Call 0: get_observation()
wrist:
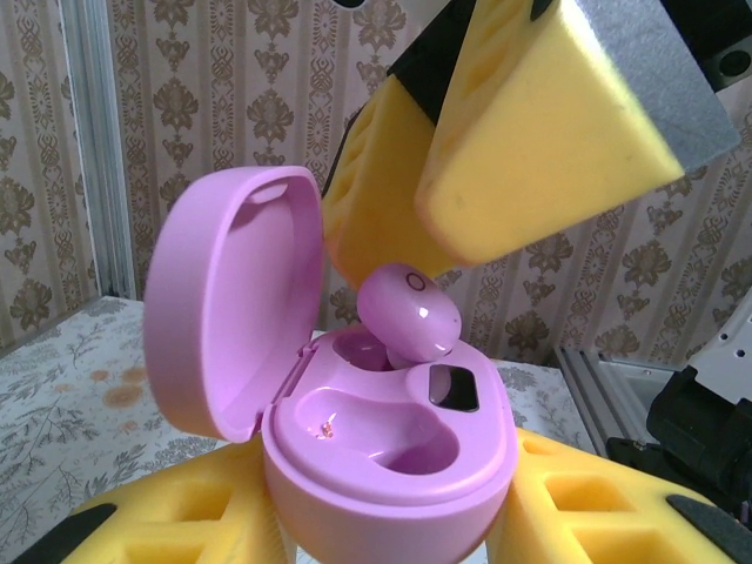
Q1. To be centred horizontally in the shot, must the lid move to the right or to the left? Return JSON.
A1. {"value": "right"}

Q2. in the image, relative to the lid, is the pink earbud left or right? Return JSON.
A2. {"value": "right"}

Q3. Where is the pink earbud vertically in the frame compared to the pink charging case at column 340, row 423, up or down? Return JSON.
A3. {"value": "up"}

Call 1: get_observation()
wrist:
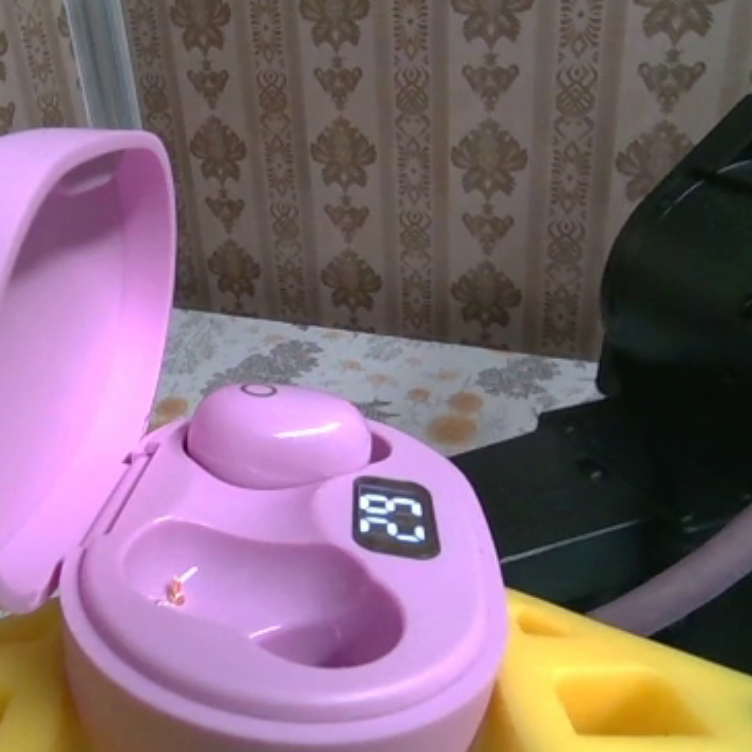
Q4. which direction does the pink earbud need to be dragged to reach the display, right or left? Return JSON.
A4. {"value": "right"}

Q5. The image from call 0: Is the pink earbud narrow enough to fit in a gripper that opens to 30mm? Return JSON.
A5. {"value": true}

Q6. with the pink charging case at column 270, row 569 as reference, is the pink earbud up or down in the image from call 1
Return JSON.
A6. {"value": "up"}

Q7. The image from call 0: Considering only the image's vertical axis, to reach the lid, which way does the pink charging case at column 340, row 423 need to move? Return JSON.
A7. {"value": "up"}

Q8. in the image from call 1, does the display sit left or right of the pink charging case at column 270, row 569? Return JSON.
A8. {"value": "right"}

